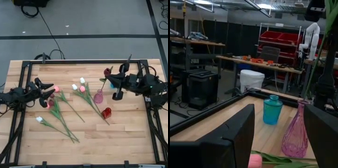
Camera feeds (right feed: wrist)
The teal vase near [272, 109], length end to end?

about 4.2 in

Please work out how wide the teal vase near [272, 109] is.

about 2.5 in

